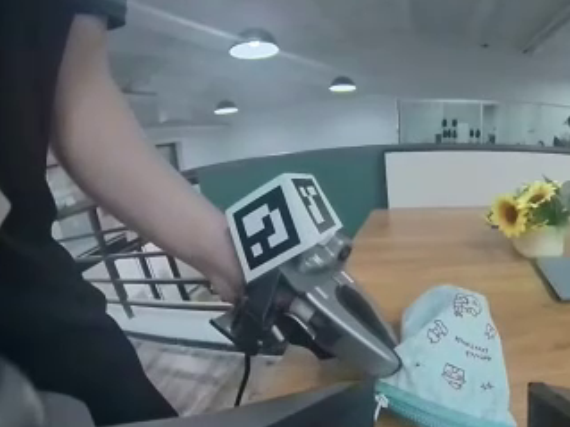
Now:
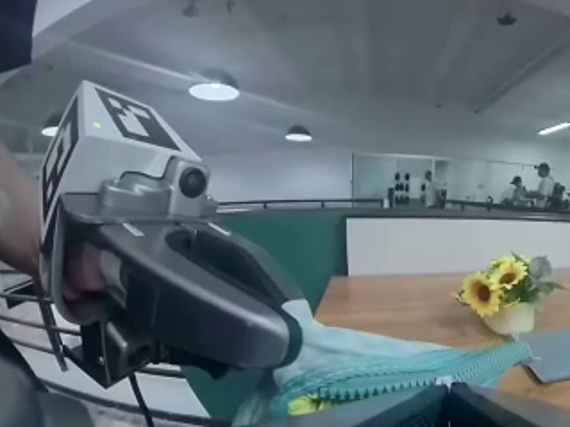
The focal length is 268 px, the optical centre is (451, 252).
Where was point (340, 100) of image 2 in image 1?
[381, 47]
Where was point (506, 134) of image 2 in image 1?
[558, 76]
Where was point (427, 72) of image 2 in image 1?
[470, 11]
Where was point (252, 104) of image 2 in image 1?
[293, 58]
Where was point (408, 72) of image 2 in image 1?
[449, 12]
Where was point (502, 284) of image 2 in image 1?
[529, 204]
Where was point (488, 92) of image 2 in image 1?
[537, 29]
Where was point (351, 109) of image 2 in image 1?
[393, 55]
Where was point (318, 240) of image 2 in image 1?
[359, 176]
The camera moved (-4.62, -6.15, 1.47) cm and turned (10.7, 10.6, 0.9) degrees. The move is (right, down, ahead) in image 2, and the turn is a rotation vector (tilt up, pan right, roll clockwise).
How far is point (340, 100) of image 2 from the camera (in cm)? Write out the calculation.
Match in image 1: (381, 47)
Lens distortion: too large to triangulate
Depth: about 404.4 cm
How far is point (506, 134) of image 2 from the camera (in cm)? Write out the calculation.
Match in image 1: (558, 76)
Lens distortion: too large to triangulate
Depth: about 498.8 cm
